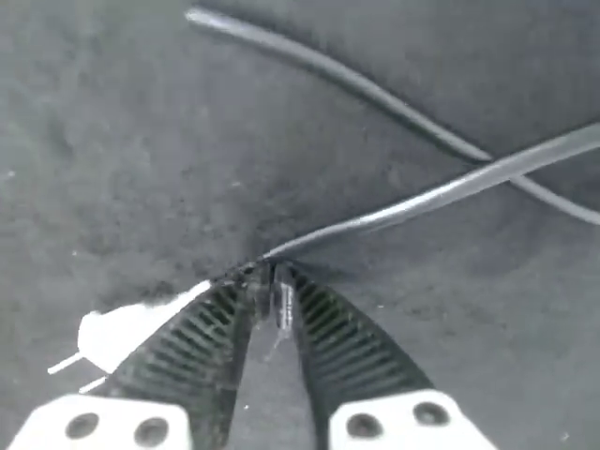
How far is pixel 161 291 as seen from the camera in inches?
5.11

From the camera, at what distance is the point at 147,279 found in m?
0.128

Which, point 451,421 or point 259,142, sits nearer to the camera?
point 451,421

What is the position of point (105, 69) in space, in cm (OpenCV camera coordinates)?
(-4.6, -3.5, 9.7)

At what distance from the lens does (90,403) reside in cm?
7.6

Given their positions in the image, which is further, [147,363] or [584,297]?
[584,297]

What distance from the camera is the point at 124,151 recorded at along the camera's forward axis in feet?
0.350

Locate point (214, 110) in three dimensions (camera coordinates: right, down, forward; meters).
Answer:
(-0.022, -0.027, 0.100)

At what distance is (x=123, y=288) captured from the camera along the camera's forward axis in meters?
0.129

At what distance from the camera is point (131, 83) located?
9.8 centimetres

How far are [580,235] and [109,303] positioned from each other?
0.458 feet

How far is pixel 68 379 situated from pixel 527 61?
17.1 centimetres

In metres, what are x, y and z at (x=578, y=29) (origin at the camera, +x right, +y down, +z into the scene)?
(0.058, -0.042, 0.090)

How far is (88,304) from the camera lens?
13.3 centimetres

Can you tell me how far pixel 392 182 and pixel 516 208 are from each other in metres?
0.034

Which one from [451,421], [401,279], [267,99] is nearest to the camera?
[451,421]

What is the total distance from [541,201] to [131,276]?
117 millimetres

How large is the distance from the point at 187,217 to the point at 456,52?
0.078 meters

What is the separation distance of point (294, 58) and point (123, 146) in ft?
0.158

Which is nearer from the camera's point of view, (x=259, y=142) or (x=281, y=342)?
(x=259, y=142)

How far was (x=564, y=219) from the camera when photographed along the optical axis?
0.114 metres

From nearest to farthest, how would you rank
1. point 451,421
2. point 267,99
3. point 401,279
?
point 451,421 → point 267,99 → point 401,279

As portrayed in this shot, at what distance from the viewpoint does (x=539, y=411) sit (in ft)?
0.512
